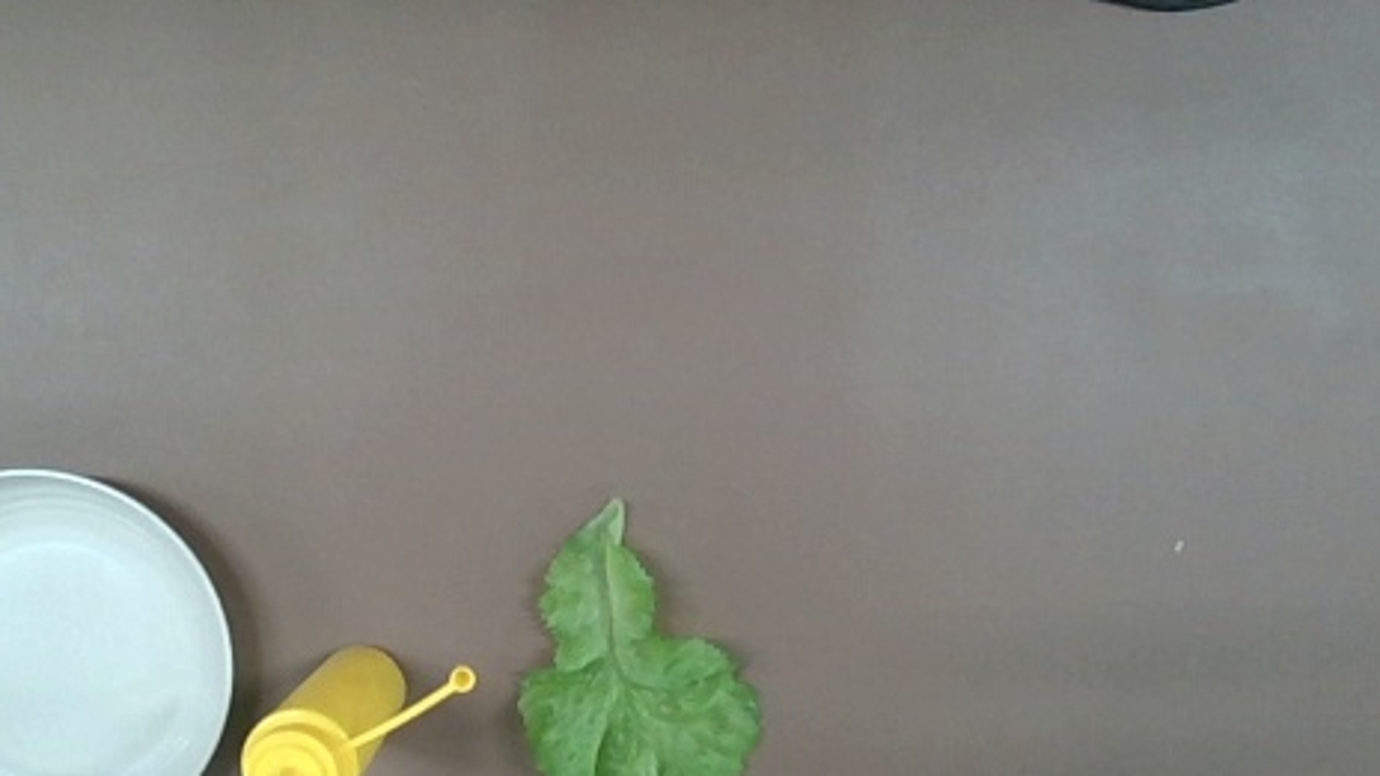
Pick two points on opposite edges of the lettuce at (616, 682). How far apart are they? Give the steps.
Real size ≈ 9.4 cm
Edge pixels: (530, 744), (680, 637)
Size in pixels = √((680 − 530)² + (744 − 637)²) = 184 px
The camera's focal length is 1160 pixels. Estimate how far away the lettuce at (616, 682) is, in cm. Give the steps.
Distance = focal length × real size / size in pixels = 1160 × 9.4 / 184 = 59.3 cm
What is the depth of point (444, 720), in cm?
60.9
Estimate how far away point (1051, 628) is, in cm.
60.4
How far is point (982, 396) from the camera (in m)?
0.593
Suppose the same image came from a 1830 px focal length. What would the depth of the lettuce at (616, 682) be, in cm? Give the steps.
Distance = focal length × real size / size in pixels = 1830 × 9.4 / 184 = 93.5 cm
